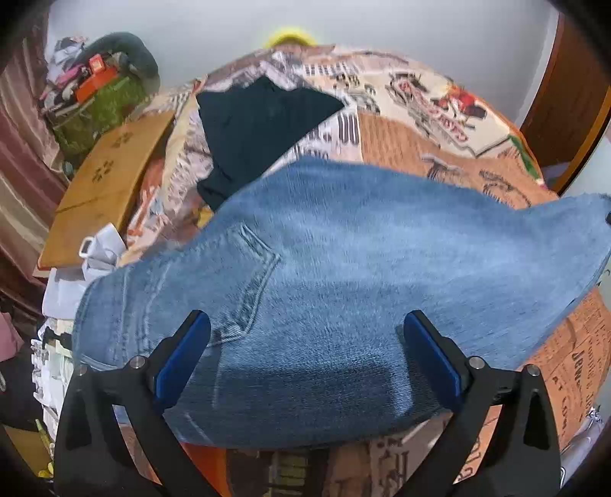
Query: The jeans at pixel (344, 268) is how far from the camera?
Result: 155 millimeters
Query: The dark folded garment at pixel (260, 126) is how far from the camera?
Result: 379 millimeters
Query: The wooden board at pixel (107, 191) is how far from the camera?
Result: 381 millimeters
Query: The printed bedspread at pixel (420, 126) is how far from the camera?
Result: 362 millimeters
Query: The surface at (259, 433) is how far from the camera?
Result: 93 millimeters
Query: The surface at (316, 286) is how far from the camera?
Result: 148 millimeters
